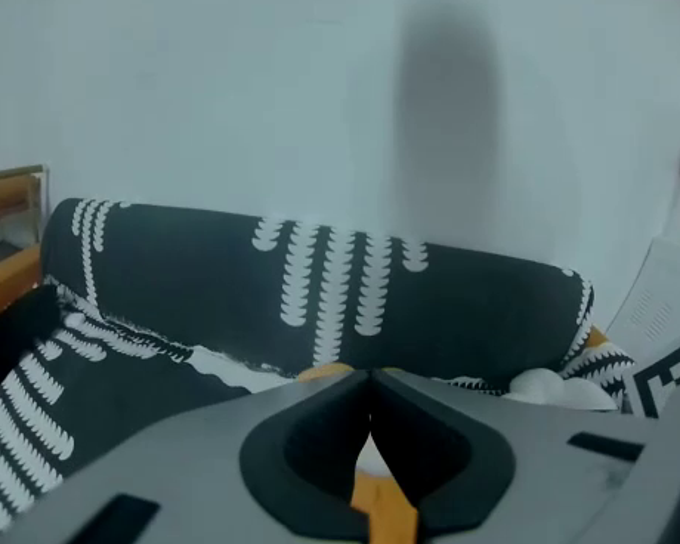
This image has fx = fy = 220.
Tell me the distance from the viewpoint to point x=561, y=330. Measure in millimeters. 373 mm.
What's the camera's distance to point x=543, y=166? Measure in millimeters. 315 mm.
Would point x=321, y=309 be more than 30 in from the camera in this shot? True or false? False.
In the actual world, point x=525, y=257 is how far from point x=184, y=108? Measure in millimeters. 790 mm.
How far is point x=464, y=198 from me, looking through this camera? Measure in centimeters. 37.0 cm.
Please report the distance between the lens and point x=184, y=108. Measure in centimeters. 34.4 cm.
